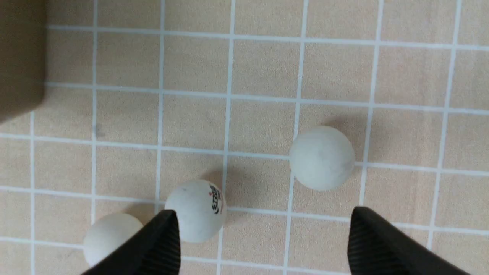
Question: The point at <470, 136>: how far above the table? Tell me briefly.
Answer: It's 0.00 meters up.

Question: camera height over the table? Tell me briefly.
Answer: The camera is at 0.24 meters.

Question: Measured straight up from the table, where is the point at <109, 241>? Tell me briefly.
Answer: Its height is 0.04 meters.

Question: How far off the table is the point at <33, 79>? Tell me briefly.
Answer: It's 0.02 meters up.

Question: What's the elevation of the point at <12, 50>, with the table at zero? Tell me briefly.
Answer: It's 0.05 meters up.

